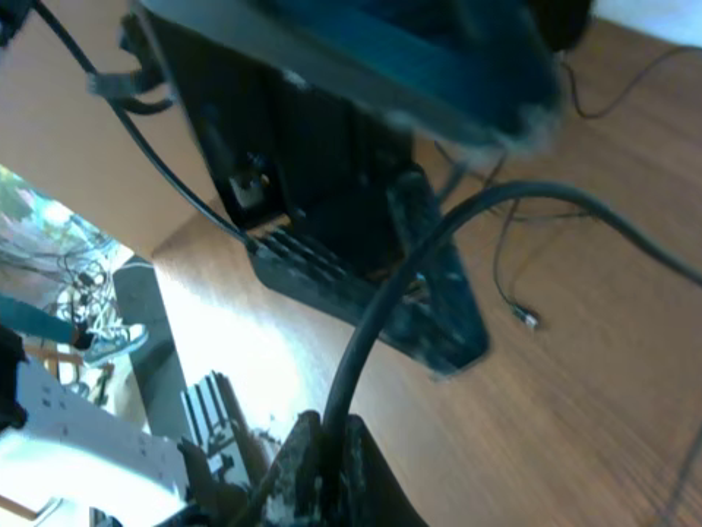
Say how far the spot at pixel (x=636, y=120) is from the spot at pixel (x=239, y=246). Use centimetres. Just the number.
59.7
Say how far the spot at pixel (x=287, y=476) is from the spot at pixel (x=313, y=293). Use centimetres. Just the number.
8.0
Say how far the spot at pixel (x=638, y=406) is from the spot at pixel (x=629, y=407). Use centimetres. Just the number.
0.7
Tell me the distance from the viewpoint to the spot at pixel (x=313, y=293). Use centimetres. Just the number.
14.5
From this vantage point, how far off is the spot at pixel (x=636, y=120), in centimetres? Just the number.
58.2
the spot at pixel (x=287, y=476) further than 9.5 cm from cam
no
